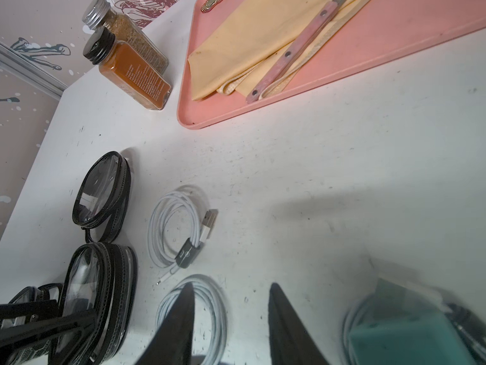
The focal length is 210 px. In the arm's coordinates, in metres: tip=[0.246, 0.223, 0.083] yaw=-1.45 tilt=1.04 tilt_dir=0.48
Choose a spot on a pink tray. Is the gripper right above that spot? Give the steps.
Pink tray: pixel (415, 16)
Going straight down, the gripper lands at: (284, 293)
Error right in the image ≈ 0.129 m
Error up in the image ≈ 0.184 m
Image right, in the arm's axes = (cos(yaw), sin(yaw)) = (cos(-1.45), sin(-1.45)) = (0.121, -0.993)
Image up, in the arm's axes = (-sin(yaw), cos(yaw)) = (0.993, 0.121)
Move = error right · image right + error up · image up = 0.129 · (0.121, -0.993) + 0.184 · (0.993, 0.121) = (0.198, -0.106) m
New position = tip + move = (0.246, 0.223) + (0.198, -0.106) = (0.444, 0.117) m
Length of the move = √(0.198² + (-0.106)²) = 0.225 m
Lined up (within 0.02 m)? 0.225 ≥ 0.02, so no
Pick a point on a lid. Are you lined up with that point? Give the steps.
Lid: pixel (102, 40)
Going straight down, the gripper lands at: (284, 293)
Error right in the image ≈ -0.154 m
Error up in the image ≈ 0.239 m
Image right, in the arm's axes = (cos(yaw), sin(yaw)) = (cos(-1.45), sin(-1.45)) = (0.121, -0.993)
Image up, in the arm's axes = (-sin(yaw), cos(yaw)) = (0.993, 0.121)
Move = error right · image right + error up · image up = -0.154 · (0.121, -0.993) + 0.239 · (0.993, 0.121) = (0.219, 0.182) m
New position = tip + move = (0.246, 0.223) + (0.219, 0.182) = (0.465, 0.405) m
Length of the move = √(0.219² + 0.182²) = 0.285 m
Lined up (within 0.02 m)? 0.285 ≥ 0.02, so no
